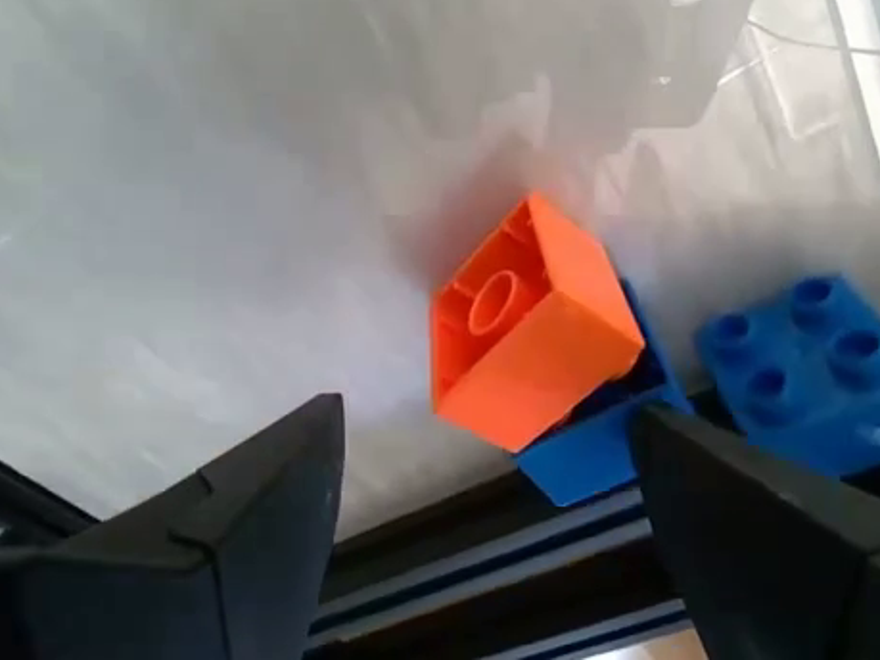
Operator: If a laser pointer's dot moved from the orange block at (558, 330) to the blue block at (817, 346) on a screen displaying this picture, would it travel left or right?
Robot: Right
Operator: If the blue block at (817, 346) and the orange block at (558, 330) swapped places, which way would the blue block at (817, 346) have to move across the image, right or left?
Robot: Left
